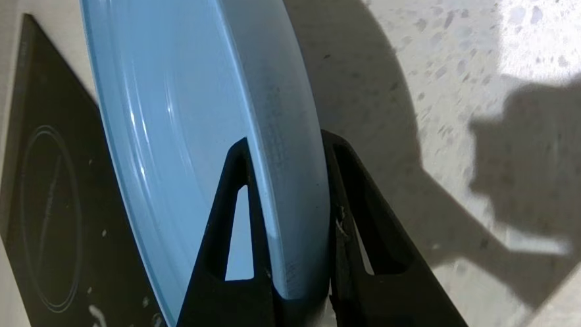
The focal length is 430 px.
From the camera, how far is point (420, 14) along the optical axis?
17.0 centimetres

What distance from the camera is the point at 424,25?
0.169 m

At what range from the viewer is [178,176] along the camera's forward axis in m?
0.208

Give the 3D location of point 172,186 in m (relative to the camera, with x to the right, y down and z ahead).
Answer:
(-0.060, 0.012, 0.213)

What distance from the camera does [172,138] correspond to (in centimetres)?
20.8

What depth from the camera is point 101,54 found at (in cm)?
21.6

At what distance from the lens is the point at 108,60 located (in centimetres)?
21.6

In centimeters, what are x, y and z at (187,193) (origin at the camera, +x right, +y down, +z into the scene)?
(-5.0, 1.5, 20.5)

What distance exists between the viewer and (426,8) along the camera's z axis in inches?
6.61

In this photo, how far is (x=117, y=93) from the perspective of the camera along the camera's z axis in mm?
223
